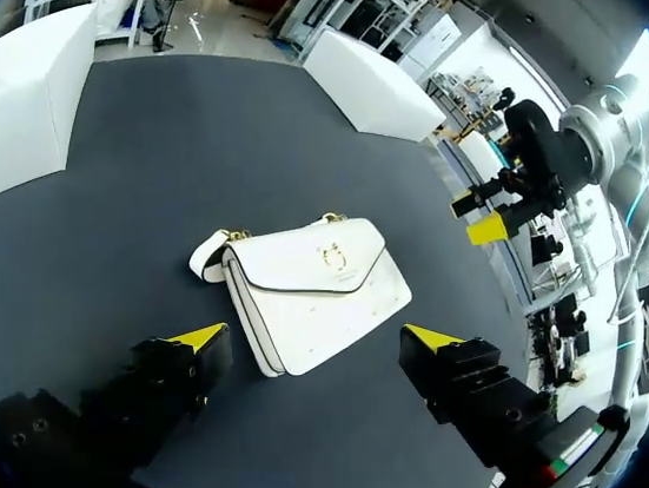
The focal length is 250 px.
(1) Range to pixel (x=126, y=219)?
A) 0.212 m
B) 0.110 m
Solution: A)
(2) Pixel (x=271, y=241) nearer to the lens than pixel (x=350, y=196)?
A) No
B) Yes
Solution: B)
(3) hey which is further back, pixel (x=278, y=332) or pixel (x=207, y=281)
A) pixel (x=278, y=332)
B) pixel (x=207, y=281)
Solution: B)
(4) Which of the two, pixel (x=309, y=323) or pixel (x=482, y=68), is further from the camera?
A) pixel (x=482, y=68)
B) pixel (x=309, y=323)
Solution: A)
(5) What depth does the camera see the bag at (x=311, y=290) at?
A) 0.232 m
B) 0.374 m
Solution: A)
